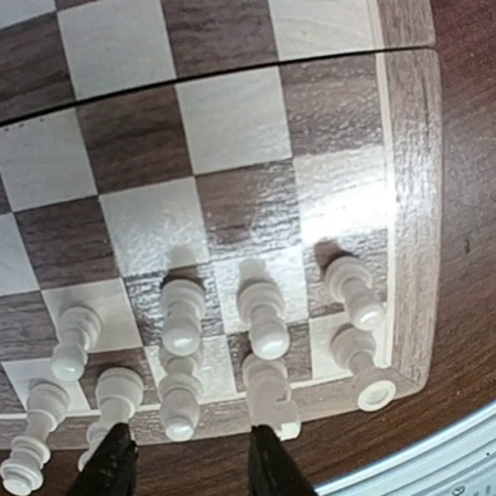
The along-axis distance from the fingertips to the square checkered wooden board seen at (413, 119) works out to 6 cm.
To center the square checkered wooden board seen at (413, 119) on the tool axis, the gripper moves 7 cm to the right and 7 cm up.
